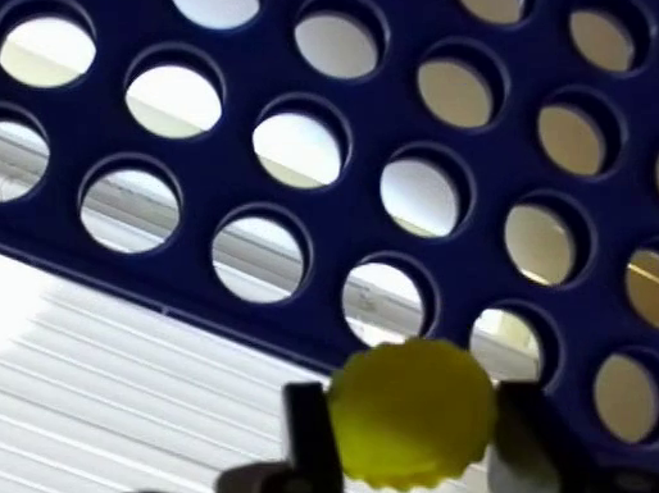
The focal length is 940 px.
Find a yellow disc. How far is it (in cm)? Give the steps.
Pixel: (409, 393)
Edges: (400, 344), (428, 486)
Span in the image = √((428 - 400)² + (486 - 344)²) = 145 px
Physical span ≈ 2.5 cm
Distance from the camera = focal length × physical span / span in the image = 940 × 2.5 / 145 = 16.2 cm
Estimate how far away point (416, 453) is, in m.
0.161
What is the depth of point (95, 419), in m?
0.789
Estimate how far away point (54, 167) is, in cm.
23.2
